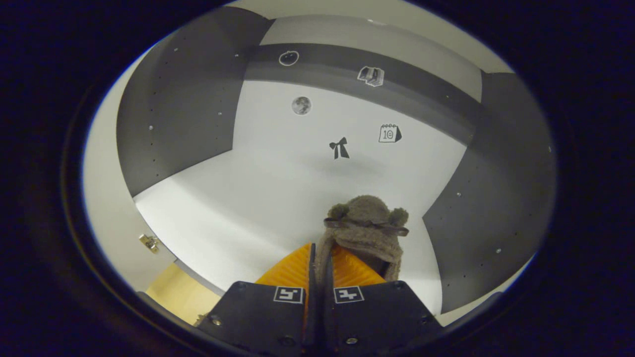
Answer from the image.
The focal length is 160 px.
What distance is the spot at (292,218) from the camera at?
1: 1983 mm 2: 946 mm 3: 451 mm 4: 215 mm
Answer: 4
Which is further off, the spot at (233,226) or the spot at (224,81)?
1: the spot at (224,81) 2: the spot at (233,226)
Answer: 1
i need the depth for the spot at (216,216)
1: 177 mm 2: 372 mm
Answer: 1
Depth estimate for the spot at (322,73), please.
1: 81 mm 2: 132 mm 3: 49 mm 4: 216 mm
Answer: 4
